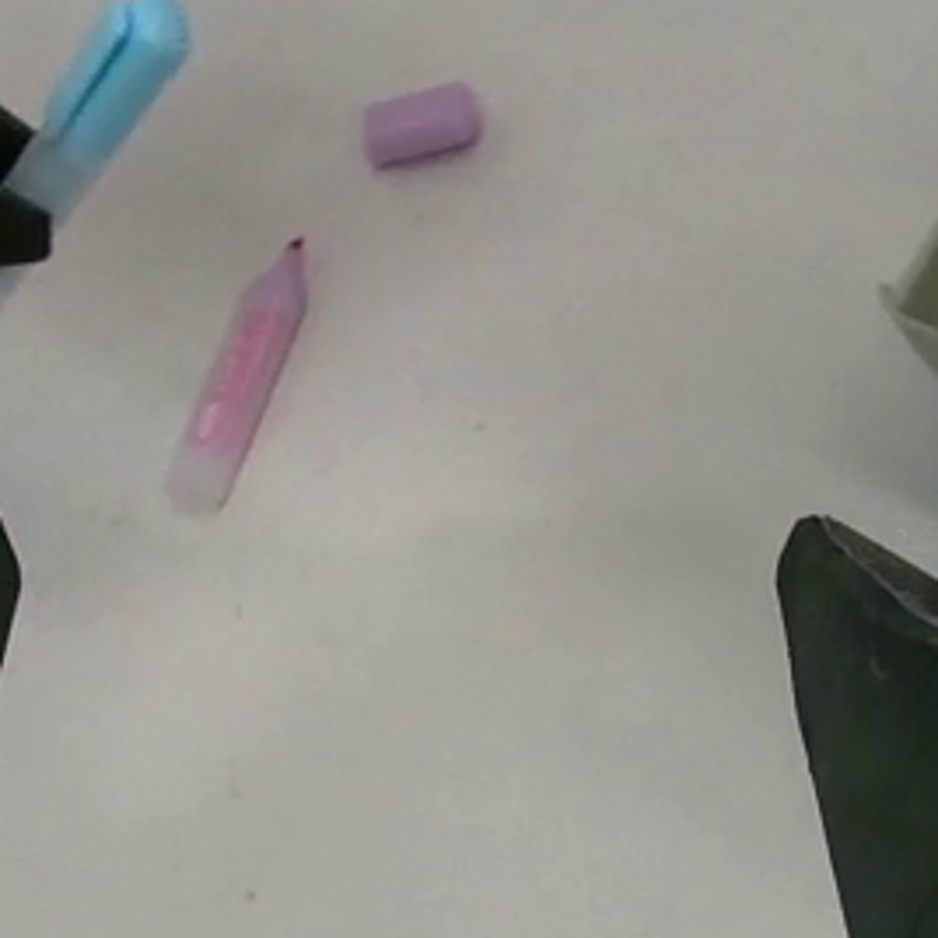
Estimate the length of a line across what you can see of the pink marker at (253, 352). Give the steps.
Actual span ≈ 10.5 cm
Endpoints: (188, 509), (300, 241)
Apparent span = √((300 - 188)² + (509 - 241)²) = 290 px
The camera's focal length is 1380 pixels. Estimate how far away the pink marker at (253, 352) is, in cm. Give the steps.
Depth = focal length · actual span / apparent span = 1380 · 10.5 / 290 = 50.0 cm
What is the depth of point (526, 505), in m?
0.425
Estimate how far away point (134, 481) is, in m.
0.493
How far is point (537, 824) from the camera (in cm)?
38.1
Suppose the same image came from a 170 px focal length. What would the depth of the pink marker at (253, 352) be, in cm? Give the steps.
Depth = focal length · actual span / apparent span = 170 · 10.5 / 290 = 6.2 cm
